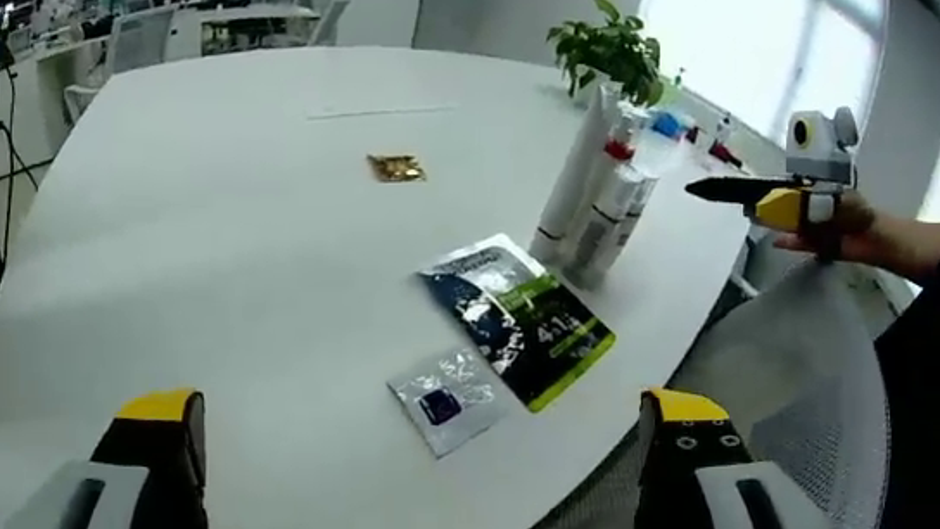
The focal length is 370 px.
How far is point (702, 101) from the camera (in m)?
1.738
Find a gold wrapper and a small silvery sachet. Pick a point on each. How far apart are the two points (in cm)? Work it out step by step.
Gold wrapper: pixel (396, 168), depth ≈ 45.9 cm
Small silvery sachet: pixel (446, 403), depth ≈ 22.3 cm
Gap in the image plane ≈ 19.9 cm
Depth gap = 45.9 - 22.3 = 23.6 cm
Distance = sqrt(gap in the image plane^2 + depth gap^2) = sqrt(19.9^2 + 23.6^2) = 30.9 cm
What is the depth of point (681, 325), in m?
0.311
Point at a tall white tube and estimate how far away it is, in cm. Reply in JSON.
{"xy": [572, 175], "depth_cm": 30.1}
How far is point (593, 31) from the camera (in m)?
0.883
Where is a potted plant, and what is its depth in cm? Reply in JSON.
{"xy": [612, 49], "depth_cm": 82.9}
